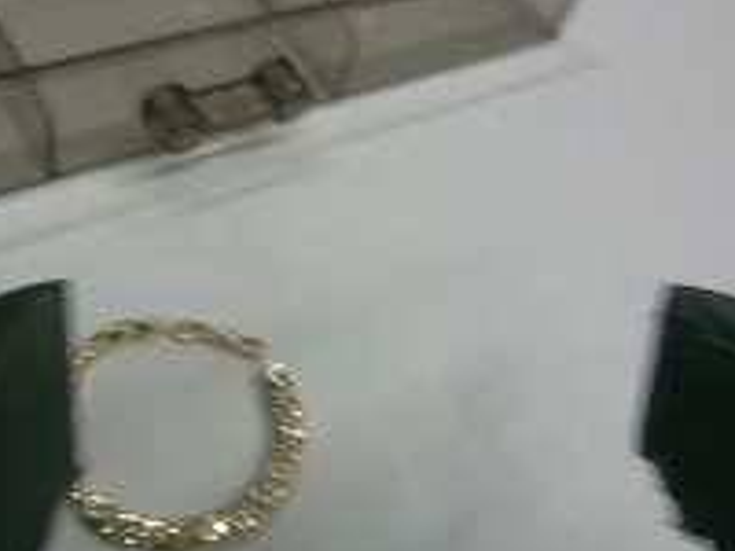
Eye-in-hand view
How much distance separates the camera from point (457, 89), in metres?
0.21 m
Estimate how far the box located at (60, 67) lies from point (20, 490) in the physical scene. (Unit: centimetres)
9 cm
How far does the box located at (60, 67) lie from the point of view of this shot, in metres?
0.14 m
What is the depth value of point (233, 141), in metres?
0.18 m
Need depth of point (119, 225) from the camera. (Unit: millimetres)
160 mm
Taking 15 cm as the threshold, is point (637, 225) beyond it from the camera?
Yep
